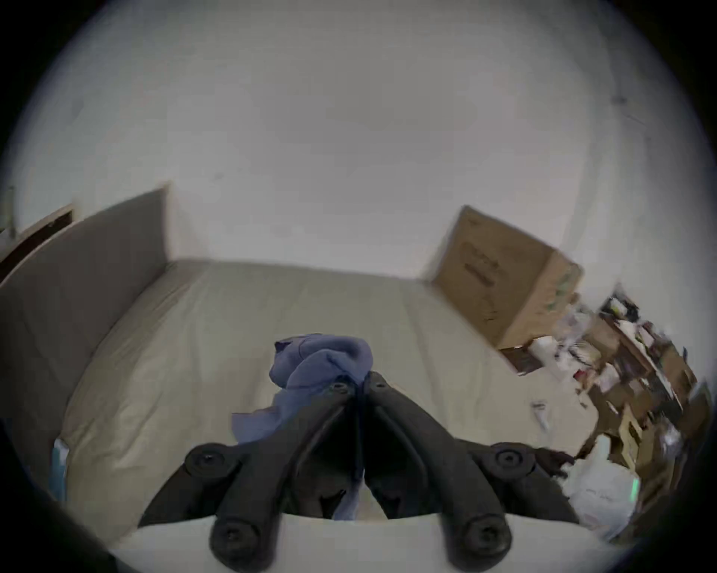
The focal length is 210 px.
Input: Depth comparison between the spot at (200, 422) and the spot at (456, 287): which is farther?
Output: spot at (456, 287)
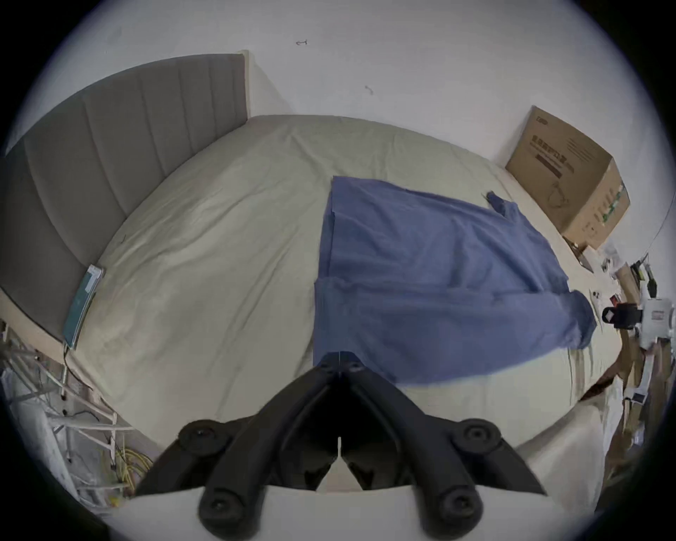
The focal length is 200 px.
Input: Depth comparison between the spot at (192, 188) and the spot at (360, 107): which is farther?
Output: spot at (360, 107)
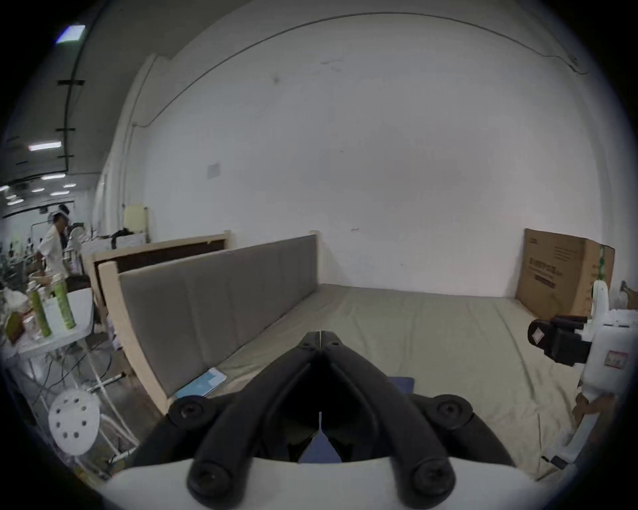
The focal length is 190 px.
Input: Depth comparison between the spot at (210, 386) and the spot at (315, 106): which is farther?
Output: spot at (315, 106)
